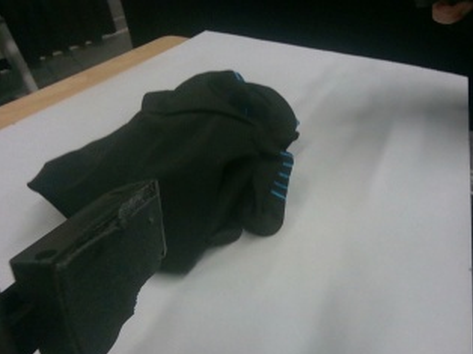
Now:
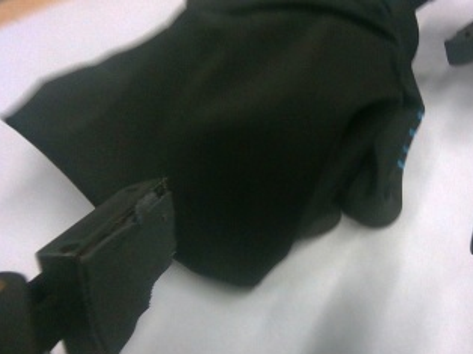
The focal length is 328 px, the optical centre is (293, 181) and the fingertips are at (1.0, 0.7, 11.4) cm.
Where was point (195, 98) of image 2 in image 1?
[144, 165]
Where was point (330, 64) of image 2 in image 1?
[216, 139]
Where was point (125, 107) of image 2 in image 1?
[102, 173]
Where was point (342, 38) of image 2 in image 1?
[224, 126]
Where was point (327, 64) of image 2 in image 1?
[215, 140]
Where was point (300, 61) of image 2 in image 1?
[201, 139]
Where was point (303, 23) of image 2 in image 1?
[204, 119]
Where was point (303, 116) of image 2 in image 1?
[201, 168]
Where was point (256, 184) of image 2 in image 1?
[181, 208]
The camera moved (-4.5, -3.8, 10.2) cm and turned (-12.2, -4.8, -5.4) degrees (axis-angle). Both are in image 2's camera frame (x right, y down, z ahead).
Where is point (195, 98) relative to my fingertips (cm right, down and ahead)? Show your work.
Match in image 1: (144, 165)
Lens distortion: small, but the shift is too small to rely on once the turn is undone
Depth ≈ 14.4 cm
Right of the camera = (x - centre x) × depth / focal length = (195 - 293) × 14.4 / 328 = -4.3 cm
Down from the camera = (y - centre y) × depth / focal length = (98 - 181) × 14.4 / 328 = -3.6 cm
From the fingertips = (right, down, depth) - fingertips = (-4.3, -3.6, 14.4) - (1.0, 0.7, 11.4) = (-5.3, -4.3, 3.0) cm
Would the fingertips close on that exact spot? no
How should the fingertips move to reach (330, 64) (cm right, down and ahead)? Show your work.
Match in image 1: (216, 139)
Lens distortion: small
Without the rotation = (216, 139) rotated by (12.2, 4.8, 5.4) degrees = (249, 60)
Disparity in x = 249 - 330 = -81 px
Pixels from centre = 249 - 293 = -44 px
Depth = (focal length × move right - pixels from centre × move ahead) / disparity = (328 × (-4.5) - (-44) × 10.2) / (-81) = (-1476 - (-448.8)) / (-81) = -1027.2 / (-81) = 12.7 cm
Right of the camera = (x - centre x) × depth / focal length = (330 - 293) × 12.7 / 328 = 1.4 cm
Down from the camera = (y - centre y) × depth / focal length = (64 - 181) × 12.7 / 328 = -4.5 cm
From the fingertips = (right, down, depth) - fingertips = (1.4, -4.5, 12.7) - (1.0, 0.7, 11.4) = (0.4, -5.2, 1.3) cm
Would the fingertips close on that exact spot? no
